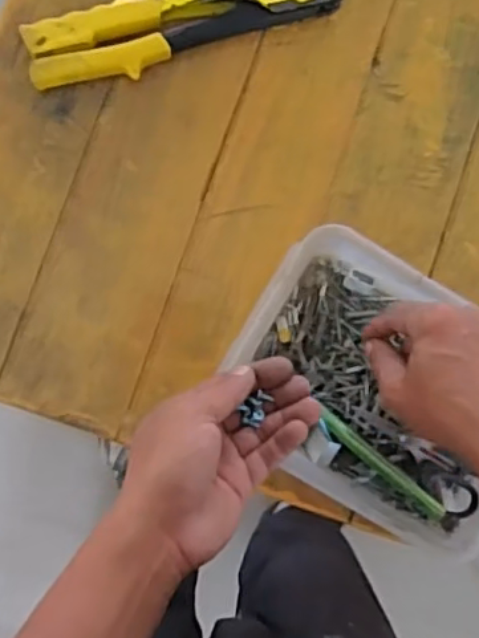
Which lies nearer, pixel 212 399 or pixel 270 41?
pixel 212 399

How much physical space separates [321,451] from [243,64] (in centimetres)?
30.5

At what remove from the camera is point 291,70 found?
22.78 inches

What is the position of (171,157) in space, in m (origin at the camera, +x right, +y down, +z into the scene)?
(-0.052, -0.125, 0.565)

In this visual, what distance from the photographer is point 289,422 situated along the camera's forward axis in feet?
1.592

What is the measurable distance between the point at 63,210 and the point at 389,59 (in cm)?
28.9

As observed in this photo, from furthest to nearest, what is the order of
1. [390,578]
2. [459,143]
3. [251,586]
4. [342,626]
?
[390,578] → [251,586] → [342,626] → [459,143]

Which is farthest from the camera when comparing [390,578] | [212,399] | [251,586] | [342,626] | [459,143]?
[390,578]

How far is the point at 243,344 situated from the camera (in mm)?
521

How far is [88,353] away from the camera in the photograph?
1.846 feet

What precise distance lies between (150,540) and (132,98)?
33.1cm

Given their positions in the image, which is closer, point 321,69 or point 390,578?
point 321,69

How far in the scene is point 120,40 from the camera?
0.546 meters

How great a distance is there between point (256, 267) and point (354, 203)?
0.093 m

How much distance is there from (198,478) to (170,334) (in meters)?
0.169

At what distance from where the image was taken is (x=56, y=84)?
1.794 feet

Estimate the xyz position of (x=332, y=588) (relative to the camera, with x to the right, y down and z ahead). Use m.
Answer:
(0.100, 0.286, 0.802)

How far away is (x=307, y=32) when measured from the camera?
0.577 metres

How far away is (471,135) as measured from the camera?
1.956 ft

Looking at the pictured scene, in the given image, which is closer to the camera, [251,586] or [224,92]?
[224,92]

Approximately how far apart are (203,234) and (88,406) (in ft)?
0.513

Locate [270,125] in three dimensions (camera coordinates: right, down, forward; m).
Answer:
(0.024, -0.154, 0.578)

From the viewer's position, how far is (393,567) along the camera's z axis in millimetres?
1171
